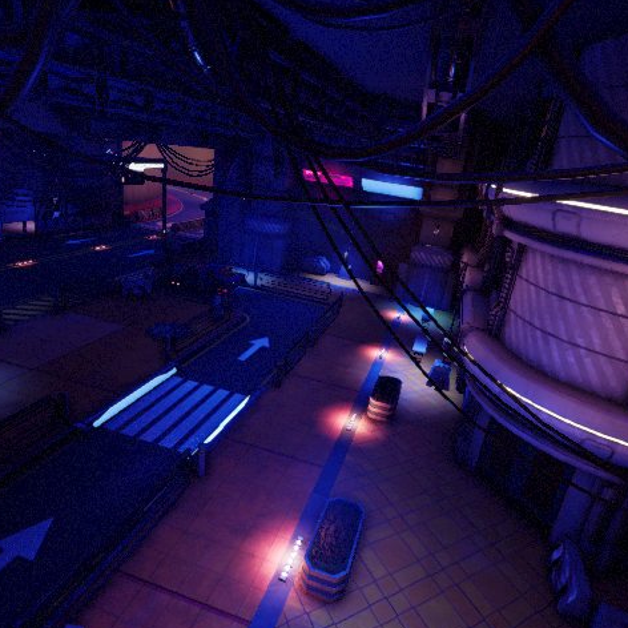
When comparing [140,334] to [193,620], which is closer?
[193,620]

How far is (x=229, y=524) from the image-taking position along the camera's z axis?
1114cm

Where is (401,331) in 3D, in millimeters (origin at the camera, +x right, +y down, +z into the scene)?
(5193, 1027, 24710)

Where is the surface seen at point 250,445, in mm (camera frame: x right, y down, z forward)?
(-1991, 4229, 14091)

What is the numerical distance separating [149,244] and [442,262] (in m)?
24.6

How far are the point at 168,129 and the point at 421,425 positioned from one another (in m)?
21.7

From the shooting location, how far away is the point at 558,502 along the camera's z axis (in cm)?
1116

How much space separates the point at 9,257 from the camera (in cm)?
2972

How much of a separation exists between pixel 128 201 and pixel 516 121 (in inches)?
1571

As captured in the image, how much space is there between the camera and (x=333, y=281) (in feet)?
108

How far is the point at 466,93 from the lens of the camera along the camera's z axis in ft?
9.86

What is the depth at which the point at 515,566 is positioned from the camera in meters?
10.6

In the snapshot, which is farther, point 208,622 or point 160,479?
point 160,479

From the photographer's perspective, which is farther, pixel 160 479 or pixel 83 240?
pixel 83 240

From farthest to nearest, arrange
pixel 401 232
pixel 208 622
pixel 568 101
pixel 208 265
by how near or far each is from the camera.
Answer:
pixel 401 232 > pixel 208 265 > pixel 208 622 > pixel 568 101

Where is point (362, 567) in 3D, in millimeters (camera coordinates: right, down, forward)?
(1204, 6079, 10295)

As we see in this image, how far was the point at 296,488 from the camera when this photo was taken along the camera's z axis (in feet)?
40.9

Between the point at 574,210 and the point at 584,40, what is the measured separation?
4.88m

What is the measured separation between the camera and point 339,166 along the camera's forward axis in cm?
3126

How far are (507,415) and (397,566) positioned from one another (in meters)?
4.71

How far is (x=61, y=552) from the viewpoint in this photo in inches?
406

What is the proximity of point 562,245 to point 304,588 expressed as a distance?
9.64 m

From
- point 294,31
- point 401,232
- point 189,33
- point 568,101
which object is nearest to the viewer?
point 568,101
